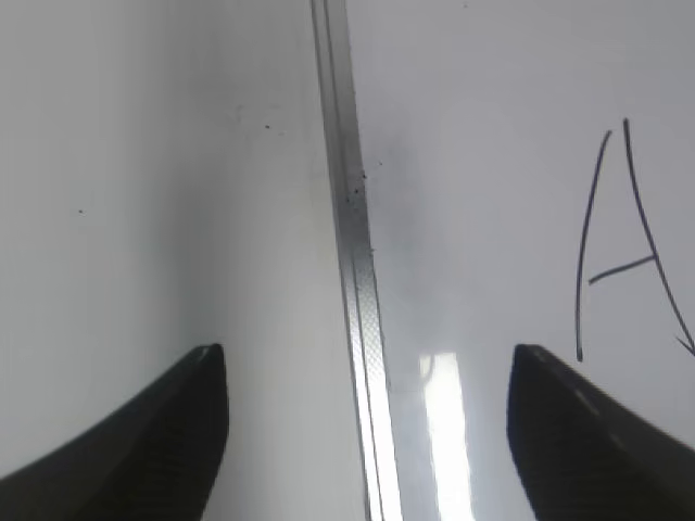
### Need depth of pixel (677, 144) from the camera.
0.297 m.

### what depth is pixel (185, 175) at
0.303 m.

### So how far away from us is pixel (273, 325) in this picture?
0.300 m.

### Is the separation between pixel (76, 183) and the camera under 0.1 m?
No.

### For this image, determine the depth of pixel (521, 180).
0.298 m.

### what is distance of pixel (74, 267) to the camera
0.303 m.

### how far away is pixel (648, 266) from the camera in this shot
0.296 m.

